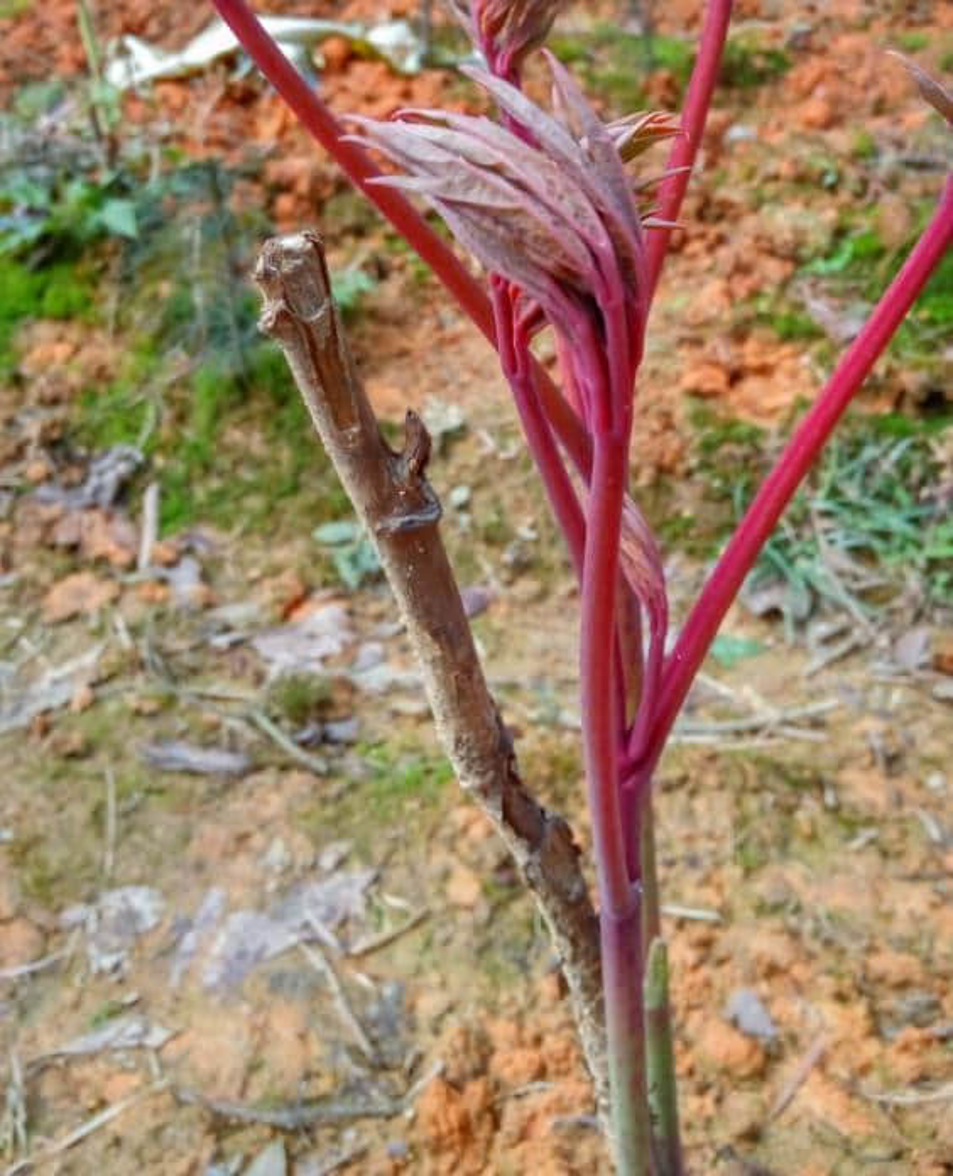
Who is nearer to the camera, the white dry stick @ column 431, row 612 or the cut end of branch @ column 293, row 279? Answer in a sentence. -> Between the white dry stick @ column 431, row 612 and the cut end of branch @ column 293, row 279, the one closer to the camera is the cut end of branch.
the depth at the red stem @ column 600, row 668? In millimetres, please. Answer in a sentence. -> In camera coordinates, the red stem @ column 600, row 668 has a depth of 348 mm.
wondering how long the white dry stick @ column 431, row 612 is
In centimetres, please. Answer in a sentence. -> The overall length of the white dry stick @ column 431, row 612 works out to 18.7 cm.
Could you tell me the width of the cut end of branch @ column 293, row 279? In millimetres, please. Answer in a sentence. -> The cut end of branch @ column 293, row 279 is roughly 13 mm across.
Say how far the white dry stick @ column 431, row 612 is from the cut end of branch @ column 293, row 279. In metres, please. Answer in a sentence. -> In the real scene, the white dry stick @ column 431, row 612 and the cut end of branch @ column 293, row 279 are separated by 0.083 m, point to point.
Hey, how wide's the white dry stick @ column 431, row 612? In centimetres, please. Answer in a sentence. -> A gripper closing on the white dry stick @ column 431, row 612 needs an opening of about 1.2 cm.
